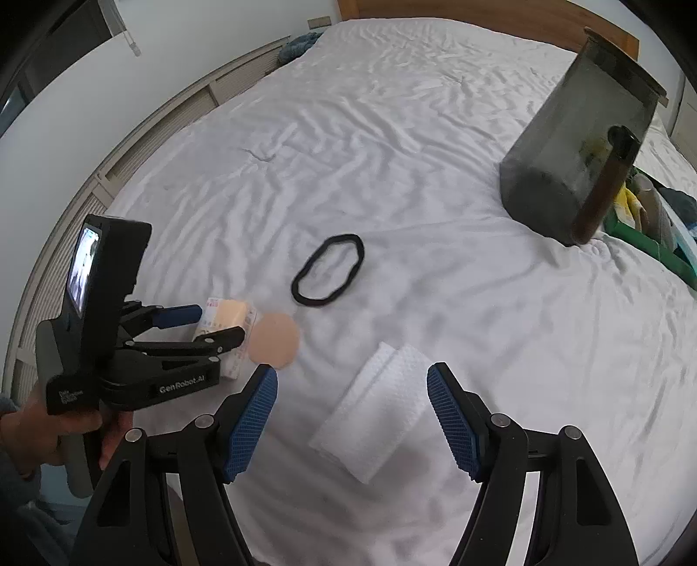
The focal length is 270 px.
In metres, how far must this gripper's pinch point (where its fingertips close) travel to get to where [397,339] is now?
0.11

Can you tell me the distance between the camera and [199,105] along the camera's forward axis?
3.208 feet

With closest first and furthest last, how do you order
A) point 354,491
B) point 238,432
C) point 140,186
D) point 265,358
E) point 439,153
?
point 238,432 < point 354,491 < point 265,358 < point 439,153 < point 140,186

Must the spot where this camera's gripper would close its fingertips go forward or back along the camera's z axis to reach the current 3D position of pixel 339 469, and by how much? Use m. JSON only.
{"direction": "forward", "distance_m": 0.061}

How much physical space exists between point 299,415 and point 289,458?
0.04 metres

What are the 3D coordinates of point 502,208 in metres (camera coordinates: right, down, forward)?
(0.187, -0.101, 0.278)

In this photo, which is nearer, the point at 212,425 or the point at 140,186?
the point at 212,425

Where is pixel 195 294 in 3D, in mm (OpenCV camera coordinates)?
(-184, 2, 299)

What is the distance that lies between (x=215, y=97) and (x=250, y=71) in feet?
0.87

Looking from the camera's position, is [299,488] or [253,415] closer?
[253,415]

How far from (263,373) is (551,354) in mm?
237

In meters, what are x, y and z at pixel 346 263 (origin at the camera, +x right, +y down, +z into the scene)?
(0.000, -0.030, 0.284)

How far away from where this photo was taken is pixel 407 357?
0.724 feet

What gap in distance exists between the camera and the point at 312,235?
310 mm

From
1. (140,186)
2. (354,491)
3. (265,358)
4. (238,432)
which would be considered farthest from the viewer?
(140,186)

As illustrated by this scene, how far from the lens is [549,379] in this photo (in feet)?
0.60

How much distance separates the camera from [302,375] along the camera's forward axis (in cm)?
23.3

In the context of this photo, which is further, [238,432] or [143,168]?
[143,168]

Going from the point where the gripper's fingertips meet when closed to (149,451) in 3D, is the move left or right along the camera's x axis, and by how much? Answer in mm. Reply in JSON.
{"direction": "left", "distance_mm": 62}

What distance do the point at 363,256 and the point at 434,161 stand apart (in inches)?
7.24

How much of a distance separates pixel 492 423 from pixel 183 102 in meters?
1.53

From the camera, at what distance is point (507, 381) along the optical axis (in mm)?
192

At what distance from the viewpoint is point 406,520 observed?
0.16 m

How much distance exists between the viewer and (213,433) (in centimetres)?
6.9

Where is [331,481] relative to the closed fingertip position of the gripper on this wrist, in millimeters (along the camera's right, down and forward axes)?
(-13, 119, 57)

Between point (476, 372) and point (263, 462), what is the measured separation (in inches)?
7.88

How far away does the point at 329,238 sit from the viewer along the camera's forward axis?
0.977 feet
